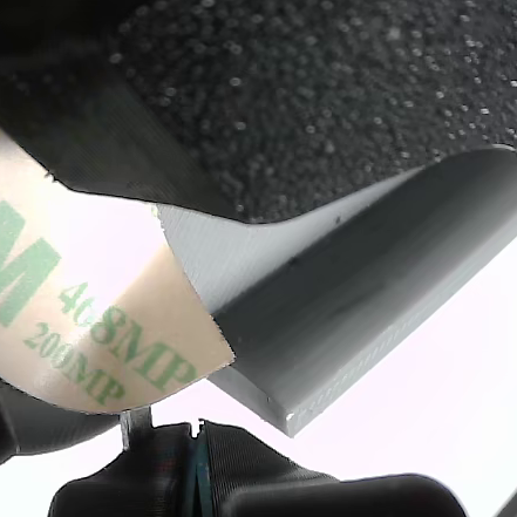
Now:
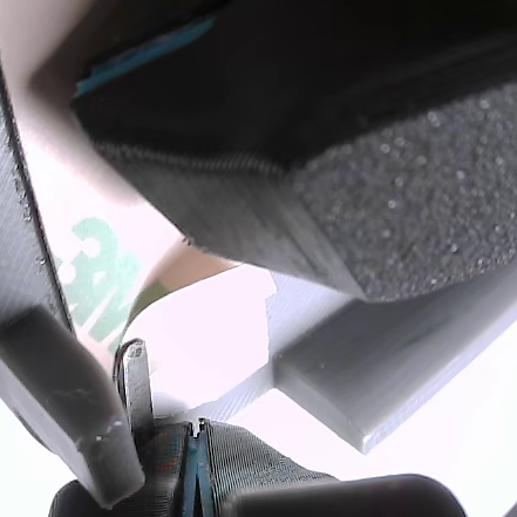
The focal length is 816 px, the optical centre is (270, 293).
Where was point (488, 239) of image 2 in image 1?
[370, 136]
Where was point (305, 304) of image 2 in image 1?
[223, 271]
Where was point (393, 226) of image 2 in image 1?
[245, 114]
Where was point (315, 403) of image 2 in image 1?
[234, 381]
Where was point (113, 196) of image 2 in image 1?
out of view
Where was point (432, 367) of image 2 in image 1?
[362, 337]
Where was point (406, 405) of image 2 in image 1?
[334, 378]
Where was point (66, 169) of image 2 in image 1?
out of view
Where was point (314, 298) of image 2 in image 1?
[229, 268]
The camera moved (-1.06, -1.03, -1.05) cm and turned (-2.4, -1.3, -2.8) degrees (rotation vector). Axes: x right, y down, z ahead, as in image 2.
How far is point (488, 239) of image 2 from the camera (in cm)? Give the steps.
Same point in image 1: (370, 136)
Lens distortion: too large to triangulate
Depth by eye ≈ 7.7 cm
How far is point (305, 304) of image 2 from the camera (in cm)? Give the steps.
Same point in image 1: (223, 271)
Lens distortion: small
With the camera's turn undone = (223, 271) rotated by (2.4, 1.3, 2.8) degrees = (243, 235)
Disparity in y = 235 − 304 = -69 px
Pixels from centre = 235 − 293 = -58 px
Depth = (focal length × move down − pixels from centre × move ahead) ÷ disparity = (816 × (-1.03) − (-58) × (-1.05)) ÷ (-69) = (-840.48 − 60.9) ÷ (-69) = -901.38 ÷ (-69) = 13.1 cm
